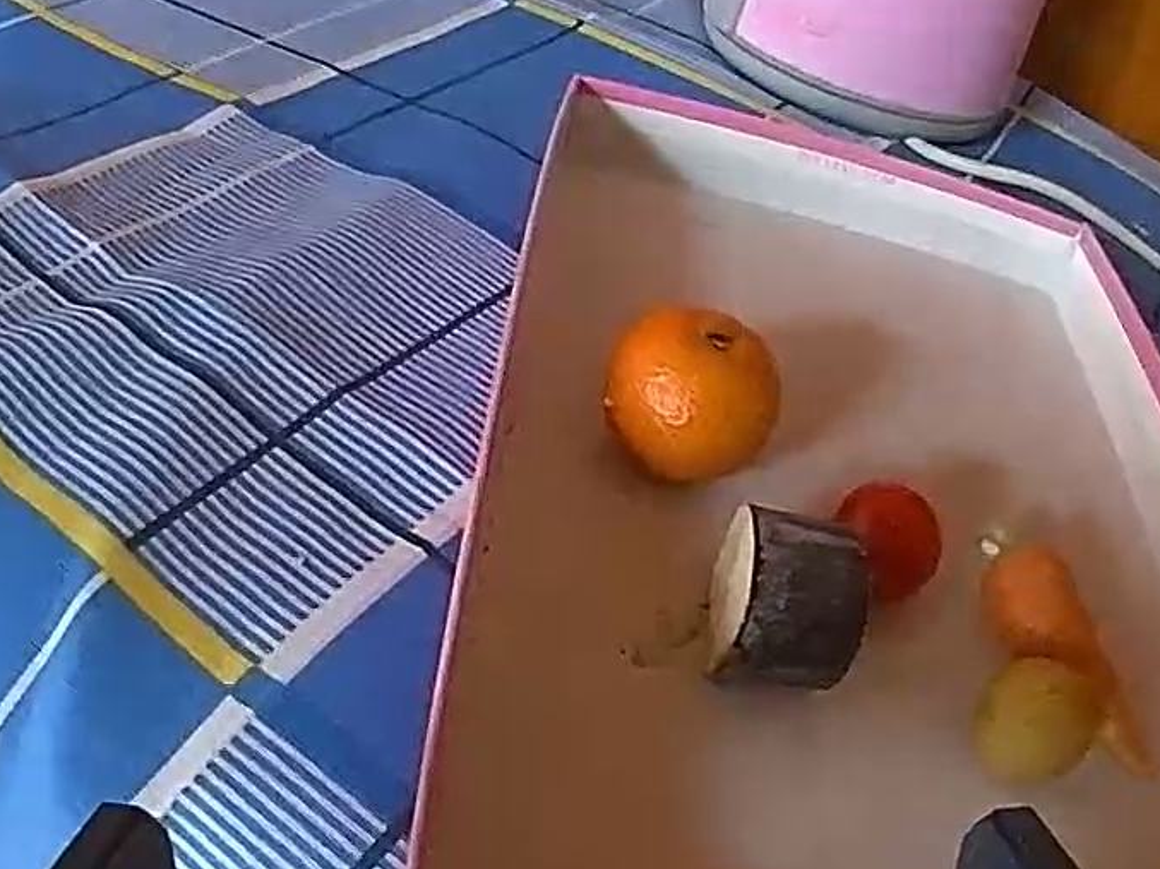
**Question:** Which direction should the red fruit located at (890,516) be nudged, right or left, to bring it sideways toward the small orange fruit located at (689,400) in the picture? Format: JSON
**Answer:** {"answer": "left"}

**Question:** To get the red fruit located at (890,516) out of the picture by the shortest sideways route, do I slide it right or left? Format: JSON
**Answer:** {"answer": "right"}

